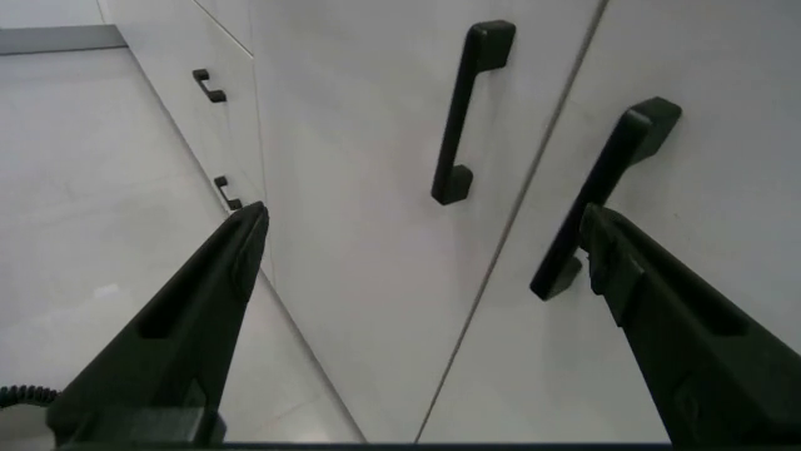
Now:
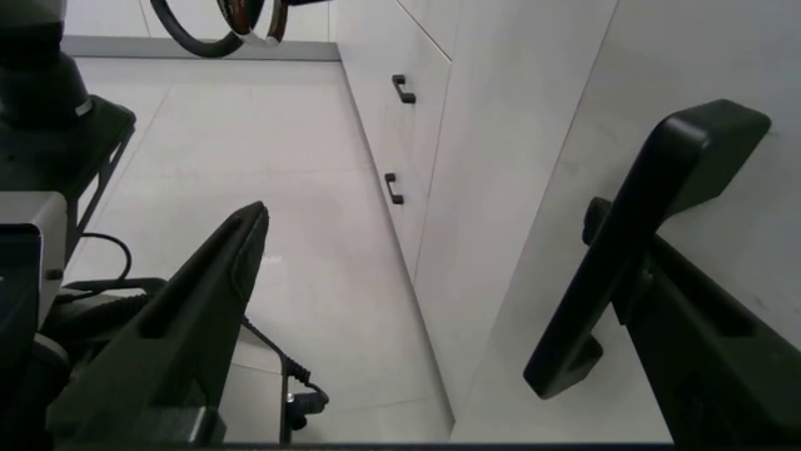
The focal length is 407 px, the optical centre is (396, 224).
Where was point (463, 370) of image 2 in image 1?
[343, 362]
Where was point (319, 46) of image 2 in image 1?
[93, 31]
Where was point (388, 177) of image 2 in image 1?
[219, 181]
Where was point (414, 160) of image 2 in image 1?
[241, 161]
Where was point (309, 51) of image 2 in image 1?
[81, 39]
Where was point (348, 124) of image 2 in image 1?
[157, 123]
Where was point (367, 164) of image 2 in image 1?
[193, 167]
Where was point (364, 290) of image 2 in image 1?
hidden
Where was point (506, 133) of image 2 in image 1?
[325, 134]
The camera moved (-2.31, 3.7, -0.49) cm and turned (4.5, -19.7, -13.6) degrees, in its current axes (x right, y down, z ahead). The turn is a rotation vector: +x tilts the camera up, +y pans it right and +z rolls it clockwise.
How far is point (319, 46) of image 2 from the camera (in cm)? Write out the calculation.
In image 1: (93, 31)
Lens distortion: small
Without the rotation = (93, 31) rotated by (-4.5, 19.7, 13.6) degrees = (315, 54)
Parallax in y = 54 - 46 = 8 px, too small to triangulate
Depth by eye: about 190.3 cm
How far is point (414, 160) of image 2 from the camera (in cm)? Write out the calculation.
In image 1: (241, 161)
Lens distortion: small
Without the rotation = (241, 161) rotated by (-4.5, 19.7, 13.6) degrees = (401, 180)
Parallax in y = 180 - 160 = 20 px
Pixels from centre = 180 - 224 = -44 px
Depth = (focal length * move down - pixels from centre * move ahead) / parallax = (407 * 3.7 - (-44) * (-0.49)) / 20 = (1505.9 - 21.56) / 20 = 1484.34 / 20 = 74.2 cm
